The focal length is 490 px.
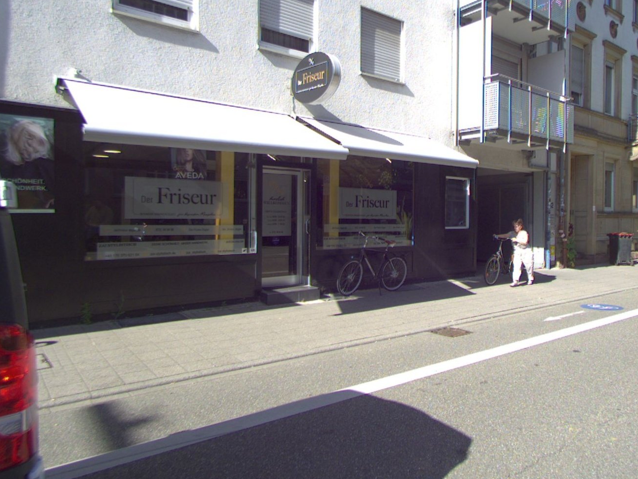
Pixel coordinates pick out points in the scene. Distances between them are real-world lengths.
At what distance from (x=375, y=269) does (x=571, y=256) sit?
7.65m

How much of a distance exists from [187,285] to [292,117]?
3.24 m

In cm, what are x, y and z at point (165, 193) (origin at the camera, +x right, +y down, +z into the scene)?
(-228, -67, 756)

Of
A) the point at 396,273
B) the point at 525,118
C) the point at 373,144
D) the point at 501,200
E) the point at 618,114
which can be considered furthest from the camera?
the point at 618,114

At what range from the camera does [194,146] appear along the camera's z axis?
5900mm

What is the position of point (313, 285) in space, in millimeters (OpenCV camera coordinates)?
(-91, 809, 8982)

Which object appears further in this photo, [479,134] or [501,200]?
[501,200]

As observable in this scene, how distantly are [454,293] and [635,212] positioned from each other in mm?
11566

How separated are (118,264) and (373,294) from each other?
4353mm

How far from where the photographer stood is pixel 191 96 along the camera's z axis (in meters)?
7.50

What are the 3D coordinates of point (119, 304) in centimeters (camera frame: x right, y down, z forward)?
(-277, 87, 721)

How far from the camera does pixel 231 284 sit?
26.9 ft

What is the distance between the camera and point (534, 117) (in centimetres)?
1074

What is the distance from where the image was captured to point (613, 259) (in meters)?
15.5

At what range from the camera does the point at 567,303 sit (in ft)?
28.9

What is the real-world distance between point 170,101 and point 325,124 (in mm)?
2621

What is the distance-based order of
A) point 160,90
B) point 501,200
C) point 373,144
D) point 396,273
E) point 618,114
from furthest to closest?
point 618,114 > point 501,200 > point 396,273 > point 373,144 > point 160,90

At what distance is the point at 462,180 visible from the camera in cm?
1165

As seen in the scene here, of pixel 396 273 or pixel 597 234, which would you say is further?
pixel 597 234

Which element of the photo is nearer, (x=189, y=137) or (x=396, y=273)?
(x=189, y=137)

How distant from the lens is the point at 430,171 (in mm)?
10801

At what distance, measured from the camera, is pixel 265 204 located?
896 cm

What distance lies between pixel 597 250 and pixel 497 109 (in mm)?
7953
